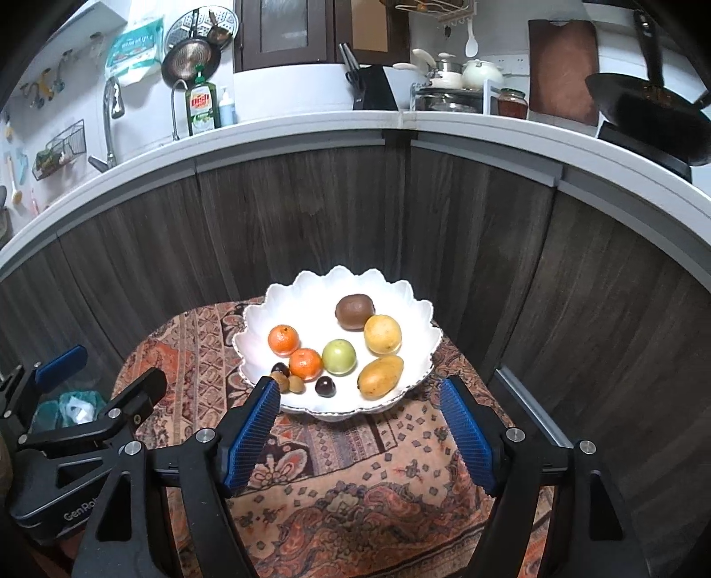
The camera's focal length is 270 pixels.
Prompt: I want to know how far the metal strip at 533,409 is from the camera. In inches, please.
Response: Estimated at 14.6 in.

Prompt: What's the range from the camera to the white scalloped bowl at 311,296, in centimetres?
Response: I'd estimate 46.5 cm.

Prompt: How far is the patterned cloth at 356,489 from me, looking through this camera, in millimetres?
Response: That's 251 mm.

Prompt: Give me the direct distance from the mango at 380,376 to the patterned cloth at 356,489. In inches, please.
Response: roughly 5.4 in

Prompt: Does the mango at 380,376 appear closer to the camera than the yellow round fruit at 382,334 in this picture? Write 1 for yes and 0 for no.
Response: 1

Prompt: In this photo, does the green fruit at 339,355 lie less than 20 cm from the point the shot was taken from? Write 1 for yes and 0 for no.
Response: 0

